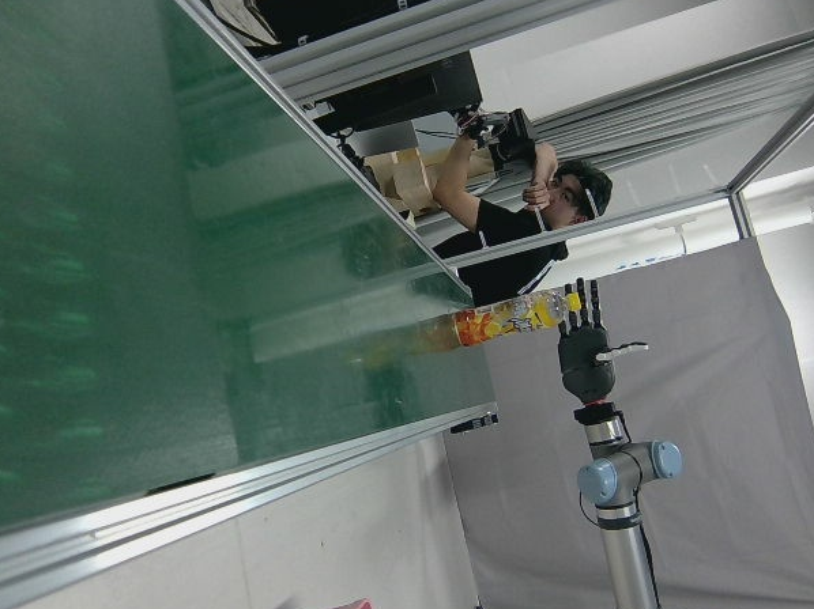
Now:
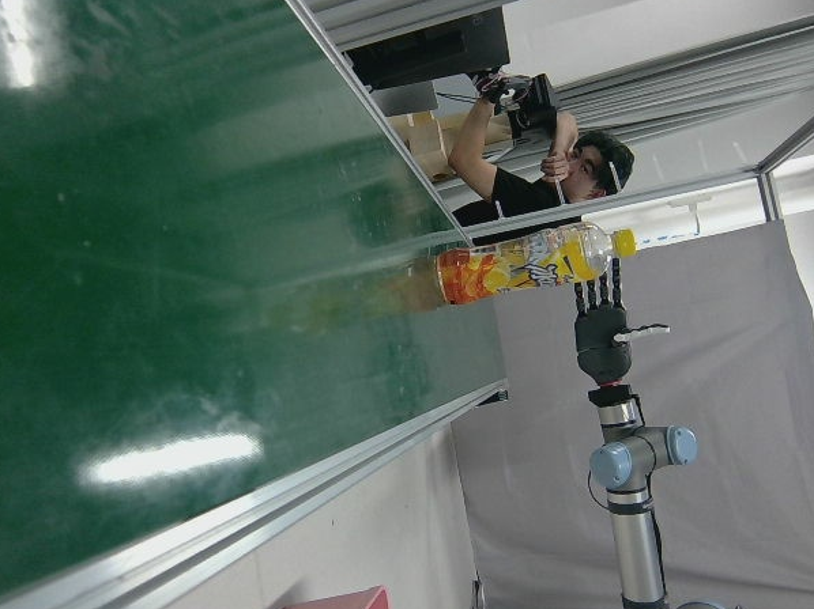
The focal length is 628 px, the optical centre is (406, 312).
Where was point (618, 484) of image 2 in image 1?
[605, 499]
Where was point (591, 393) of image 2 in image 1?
[576, 412]
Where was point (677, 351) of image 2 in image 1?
[662, 368]
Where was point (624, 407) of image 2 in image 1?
[609, 424]
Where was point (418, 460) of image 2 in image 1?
[411, 484]
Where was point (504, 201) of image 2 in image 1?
[488, 232]
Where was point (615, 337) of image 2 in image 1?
[597, 357]
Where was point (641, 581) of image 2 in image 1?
[634, 595]
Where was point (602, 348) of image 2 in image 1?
[585, 368]
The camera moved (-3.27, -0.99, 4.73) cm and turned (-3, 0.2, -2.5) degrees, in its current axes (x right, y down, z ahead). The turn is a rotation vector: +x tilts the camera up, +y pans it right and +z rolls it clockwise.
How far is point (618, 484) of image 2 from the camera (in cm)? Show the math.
In image 1: (605, 499)
Lens distortion: small
Without the rotation = (605, 499) rotated by (3, -0.2, 2.5) degrees = (592, 472)
Disparity in x = 592 − 618 = -26 px
Pixels from centre = 592 − 406 = 186 px
Depth = (focal length × move right − pixels from centre × move ahead) ÷ disparity = (628 × (-3.27) − 186 × 4.73) ÷ (-26) = (-2053.56 − 879.78) ÷ (-26) = -2933.34 ÷ (-26) = 112.8 cm
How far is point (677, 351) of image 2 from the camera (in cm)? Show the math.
In image 1: (662, 368)
Lens distortion: small
Without the rotation = (662, 368) rotated by (3, -0.2, 2.5) degrees = (657, 346)
Disparity in x = 657 − 677 = -20 px
Pixels from centre = 657 − 406 = 251 px
Depth = (focal length × move right − pixels from centre × move ahead) ÷ disparity = (628 × (-3.27) − 251 × 4.73) ÷ (-20) = (-2053.56 − 1187.23) ÷ (-20) = -3240.79 ÷ (-20) = 162.0 cm
